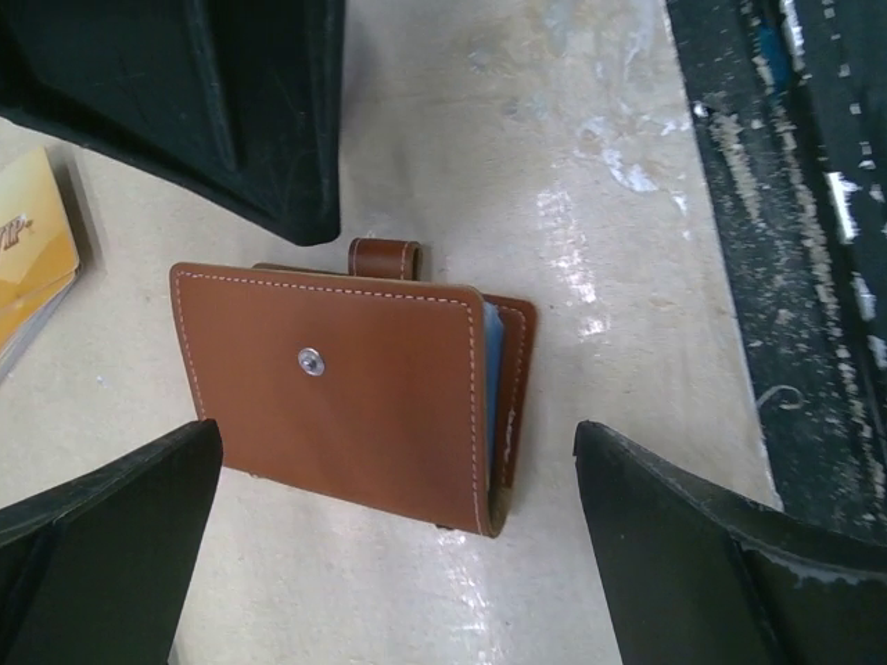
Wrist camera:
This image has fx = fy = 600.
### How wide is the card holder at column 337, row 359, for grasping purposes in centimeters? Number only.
10.9

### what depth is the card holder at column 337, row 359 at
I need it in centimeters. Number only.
16.6

